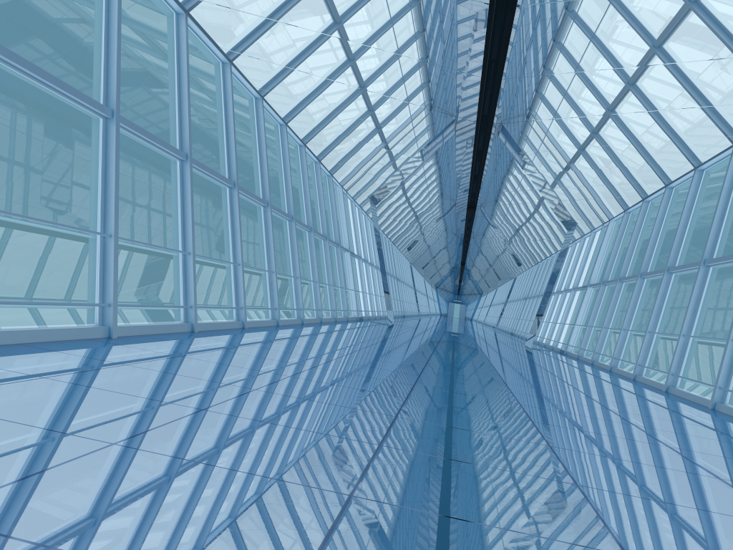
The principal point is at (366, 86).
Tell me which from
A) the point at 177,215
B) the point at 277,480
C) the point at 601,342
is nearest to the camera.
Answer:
the point at 277,480

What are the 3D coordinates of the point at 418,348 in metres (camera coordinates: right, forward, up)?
(0.97, 11.31, -4.89)

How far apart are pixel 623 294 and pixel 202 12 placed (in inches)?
1038

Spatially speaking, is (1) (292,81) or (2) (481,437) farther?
(1) (292,81)

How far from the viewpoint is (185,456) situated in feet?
8.19

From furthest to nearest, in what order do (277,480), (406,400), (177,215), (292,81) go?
(177,215), (292,81), (406,400), (277,480)

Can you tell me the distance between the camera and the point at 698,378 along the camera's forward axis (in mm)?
23657

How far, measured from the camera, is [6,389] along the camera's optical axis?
10.4 ft

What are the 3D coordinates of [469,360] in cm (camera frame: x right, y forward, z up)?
(174, 1027, -465)

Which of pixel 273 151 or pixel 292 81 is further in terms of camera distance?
pixel 273 151

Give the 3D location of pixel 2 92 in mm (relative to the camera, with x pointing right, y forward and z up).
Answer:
(-26161, 43557, -480)

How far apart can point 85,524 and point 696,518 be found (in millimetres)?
2643

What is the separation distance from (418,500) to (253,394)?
78.5 inches

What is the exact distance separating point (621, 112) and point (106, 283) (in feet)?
24.3

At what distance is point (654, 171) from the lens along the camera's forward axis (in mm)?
13439

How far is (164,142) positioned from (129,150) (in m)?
31.7

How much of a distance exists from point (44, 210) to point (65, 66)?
10646mm

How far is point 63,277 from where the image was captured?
115ft

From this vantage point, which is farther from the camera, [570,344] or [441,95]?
[570,344]

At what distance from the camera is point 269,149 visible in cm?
3272

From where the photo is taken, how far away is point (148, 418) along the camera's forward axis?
3.02 metres

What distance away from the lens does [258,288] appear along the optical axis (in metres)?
26.1

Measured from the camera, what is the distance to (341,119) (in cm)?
1255
